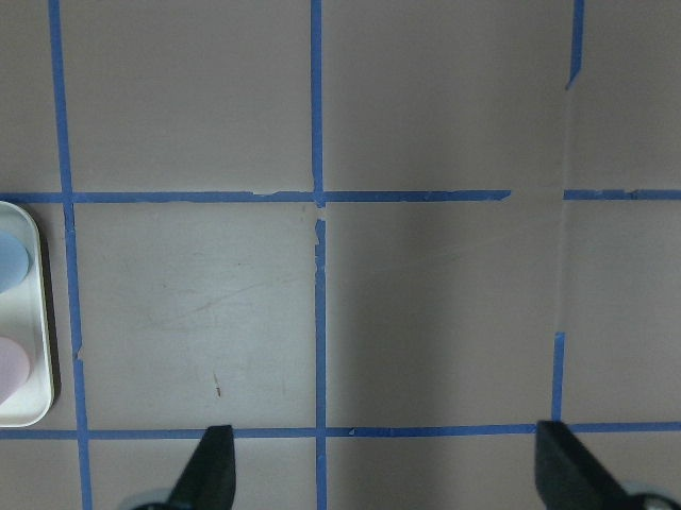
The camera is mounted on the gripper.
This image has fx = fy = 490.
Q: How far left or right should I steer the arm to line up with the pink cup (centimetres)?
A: left: 32.2 cm
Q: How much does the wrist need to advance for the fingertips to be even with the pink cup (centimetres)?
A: approx. 29.0 cm
